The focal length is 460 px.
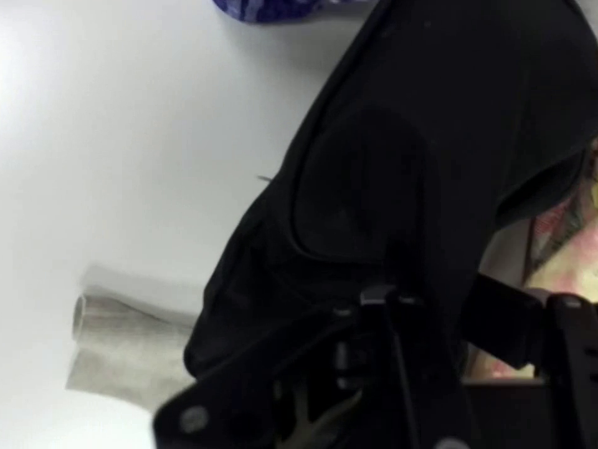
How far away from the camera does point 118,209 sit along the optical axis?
296 millimetres

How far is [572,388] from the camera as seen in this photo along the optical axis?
0.260 feet

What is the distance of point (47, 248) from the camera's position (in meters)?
0.290

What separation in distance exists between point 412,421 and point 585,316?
0.216ft

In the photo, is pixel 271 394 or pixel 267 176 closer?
pixel 271 394

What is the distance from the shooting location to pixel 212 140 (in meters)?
0.303

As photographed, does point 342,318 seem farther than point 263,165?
No

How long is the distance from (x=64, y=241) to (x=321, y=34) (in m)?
0.210

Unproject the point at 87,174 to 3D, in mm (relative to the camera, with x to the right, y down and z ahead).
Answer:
(-126, -30, 286)

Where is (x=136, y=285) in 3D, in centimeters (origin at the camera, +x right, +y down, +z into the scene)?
(-10.7, 4.1, 31.2)

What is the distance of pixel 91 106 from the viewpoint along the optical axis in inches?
10.90

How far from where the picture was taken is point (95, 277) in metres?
0.302

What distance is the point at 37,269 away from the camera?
0.957 feet

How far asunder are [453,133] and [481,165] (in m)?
0.013

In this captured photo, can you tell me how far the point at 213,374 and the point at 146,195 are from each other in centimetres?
22.3

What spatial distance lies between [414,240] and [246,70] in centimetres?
19.8

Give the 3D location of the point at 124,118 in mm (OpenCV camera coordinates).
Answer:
(-104, -63, 284)

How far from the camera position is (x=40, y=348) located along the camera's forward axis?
305 millimetres

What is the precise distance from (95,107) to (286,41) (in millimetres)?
124

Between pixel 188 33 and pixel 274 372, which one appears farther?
pixel 188 33

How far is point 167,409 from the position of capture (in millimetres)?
88
